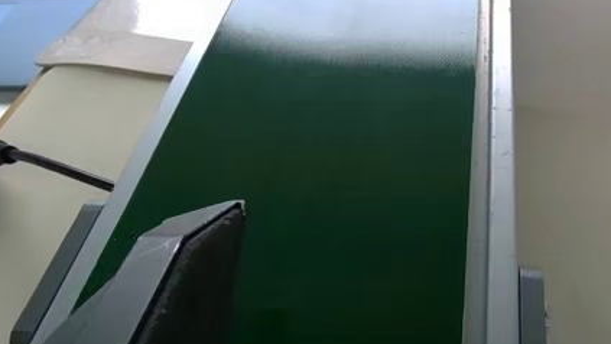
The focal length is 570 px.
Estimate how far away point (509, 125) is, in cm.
14.0
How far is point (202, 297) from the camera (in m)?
0.08
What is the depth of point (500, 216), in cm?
12.3
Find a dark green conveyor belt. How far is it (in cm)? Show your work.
Position in the image: (325, 106)
Endpoints: (144, 174), (468, 191)
Span in the image = sqrt((468 - 144)^2 + (191 - 174)^2) = 324 px
Actual span: about 8.1 cm
Distance from the camera = focal length * actual span / span in the image = 570 * 8.1 / 324 = 14.2 cm
